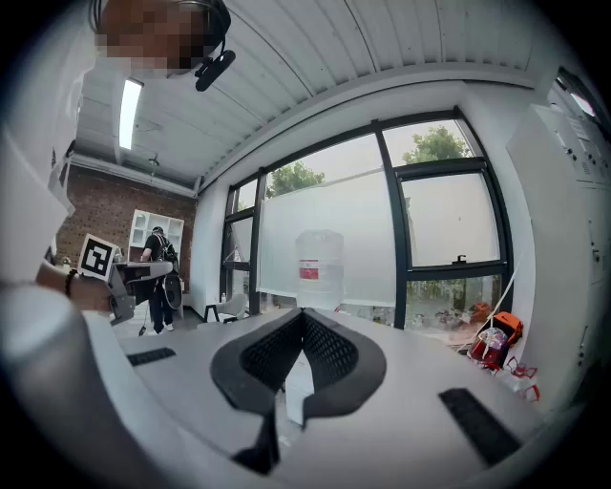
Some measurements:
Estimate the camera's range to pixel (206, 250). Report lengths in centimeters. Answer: 216.4 cm
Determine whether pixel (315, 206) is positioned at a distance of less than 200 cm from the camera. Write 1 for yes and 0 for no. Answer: 1
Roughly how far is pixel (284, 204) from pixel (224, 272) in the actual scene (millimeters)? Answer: 1645 mm
